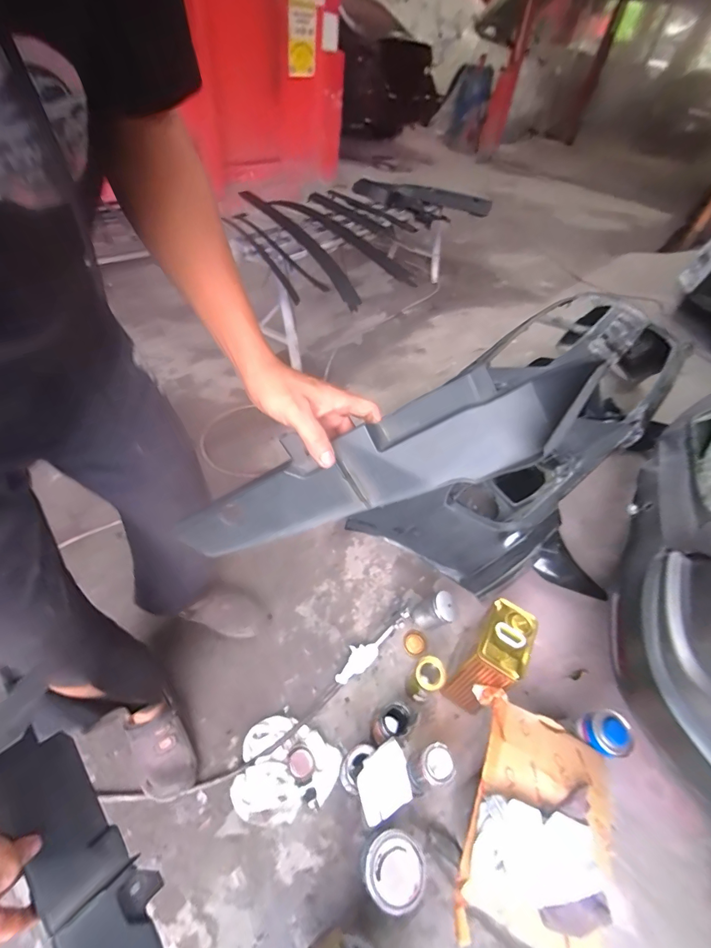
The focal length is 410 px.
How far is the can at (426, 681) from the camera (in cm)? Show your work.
Endpoints: (438, 658), (415, 701)
True size ~ 11.9 cm
Size in the image = sqrt((438 - 415)**2 + (701 - 658)**2) = 49 px
Distance from the camera = focal length * true size / size in the image = 410 * 11.9 / 49 = 99.6 cm
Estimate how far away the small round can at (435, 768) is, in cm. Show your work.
Endpoints: (410, 775), (453, 758)
True size ~ 9.9 cm
Size in the image = sqrt((453 - 410)**2 + (775 - 758)**2) = 46 px
Distance from the camera = focal length * true size / size in the image = 410 * 9.9 / 46 = 88.2 cm
